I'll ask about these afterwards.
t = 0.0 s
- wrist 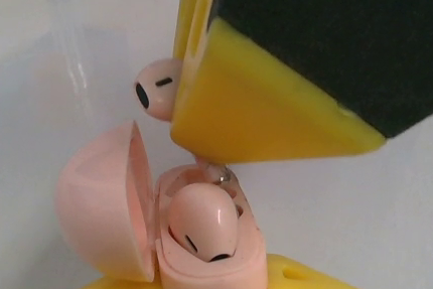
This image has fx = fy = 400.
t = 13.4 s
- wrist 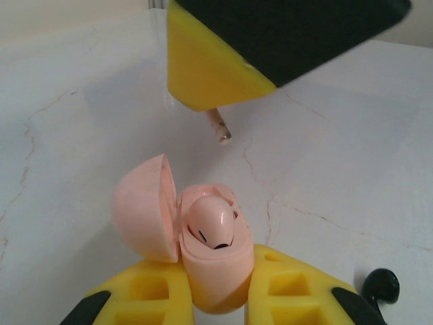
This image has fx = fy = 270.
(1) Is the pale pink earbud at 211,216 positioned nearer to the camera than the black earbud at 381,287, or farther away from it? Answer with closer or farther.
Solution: closer
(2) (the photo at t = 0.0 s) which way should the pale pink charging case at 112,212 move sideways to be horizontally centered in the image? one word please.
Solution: right
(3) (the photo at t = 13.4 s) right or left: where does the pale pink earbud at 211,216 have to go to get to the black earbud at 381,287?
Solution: right
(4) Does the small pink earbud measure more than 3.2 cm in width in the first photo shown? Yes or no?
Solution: no
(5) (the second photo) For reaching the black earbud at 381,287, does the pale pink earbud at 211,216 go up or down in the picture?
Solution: down
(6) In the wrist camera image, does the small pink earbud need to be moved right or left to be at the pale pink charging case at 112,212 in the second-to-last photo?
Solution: left
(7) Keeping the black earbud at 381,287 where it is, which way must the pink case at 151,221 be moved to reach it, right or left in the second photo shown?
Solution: right
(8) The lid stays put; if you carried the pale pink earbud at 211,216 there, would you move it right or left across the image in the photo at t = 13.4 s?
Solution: left
